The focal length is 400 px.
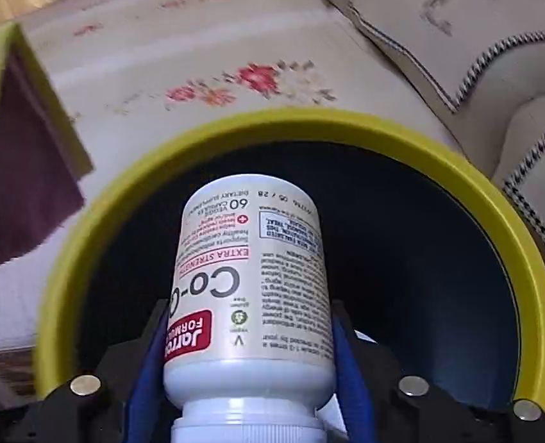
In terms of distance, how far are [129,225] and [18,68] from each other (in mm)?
246

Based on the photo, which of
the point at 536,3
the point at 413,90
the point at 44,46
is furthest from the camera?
the point at 44,46

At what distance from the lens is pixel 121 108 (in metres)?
1.003

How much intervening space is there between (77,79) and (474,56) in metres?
1.151

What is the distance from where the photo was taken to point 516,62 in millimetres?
577

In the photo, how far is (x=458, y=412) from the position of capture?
67 millimetres

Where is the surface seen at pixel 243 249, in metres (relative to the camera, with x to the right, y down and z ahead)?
(-0.008, 0.007, 0.104)

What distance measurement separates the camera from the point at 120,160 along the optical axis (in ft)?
2.887

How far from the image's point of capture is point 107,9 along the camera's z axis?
147.0 cm

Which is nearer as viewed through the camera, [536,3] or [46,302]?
[46,302]

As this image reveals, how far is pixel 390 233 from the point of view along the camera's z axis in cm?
22.8

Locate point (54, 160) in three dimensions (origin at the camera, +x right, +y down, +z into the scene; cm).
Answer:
(-26.1, -7.3, 41.9)

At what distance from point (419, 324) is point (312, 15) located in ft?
4.133

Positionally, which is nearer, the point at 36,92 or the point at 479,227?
the point at 479,227

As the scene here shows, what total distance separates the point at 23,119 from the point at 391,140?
0.359 meters

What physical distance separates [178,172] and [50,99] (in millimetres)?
275

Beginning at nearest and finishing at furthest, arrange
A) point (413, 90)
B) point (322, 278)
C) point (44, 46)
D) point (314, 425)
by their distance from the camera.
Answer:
point (314, 425) < point (322, 278) < point (413, 90) < point (44, 46)

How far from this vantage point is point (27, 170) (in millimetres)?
391

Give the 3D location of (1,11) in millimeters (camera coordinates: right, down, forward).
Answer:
(-1774, -1395, 1879)

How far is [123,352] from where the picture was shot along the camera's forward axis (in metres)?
0.087

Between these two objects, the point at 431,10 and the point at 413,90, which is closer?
the point at 431,10

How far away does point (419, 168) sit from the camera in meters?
0.197

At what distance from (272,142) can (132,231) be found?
3.55 inches
